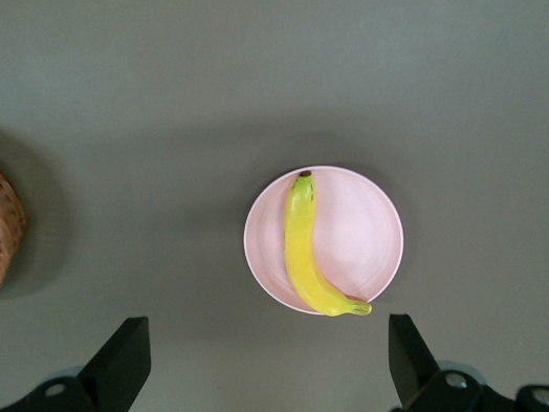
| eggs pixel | not in view |
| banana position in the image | <304, 258> |
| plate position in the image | <366, 233> |
